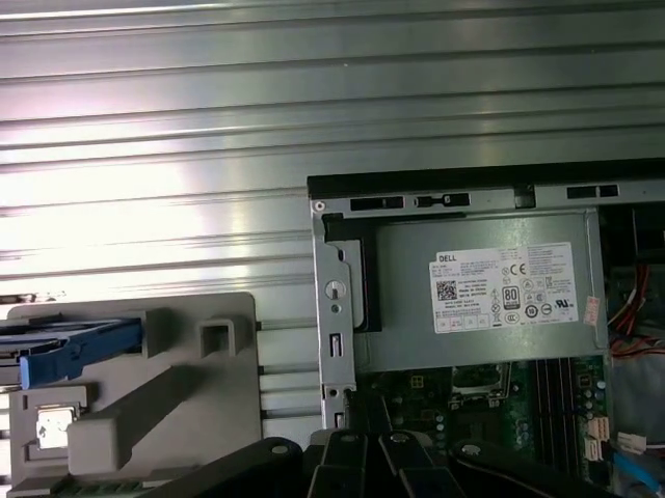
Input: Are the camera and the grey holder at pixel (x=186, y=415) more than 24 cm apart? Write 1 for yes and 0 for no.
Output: 1
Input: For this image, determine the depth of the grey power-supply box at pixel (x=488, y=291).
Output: 21.6 cm.
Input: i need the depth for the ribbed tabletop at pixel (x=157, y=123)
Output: 37.5 cm.
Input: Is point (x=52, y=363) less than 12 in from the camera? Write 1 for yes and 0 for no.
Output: 1
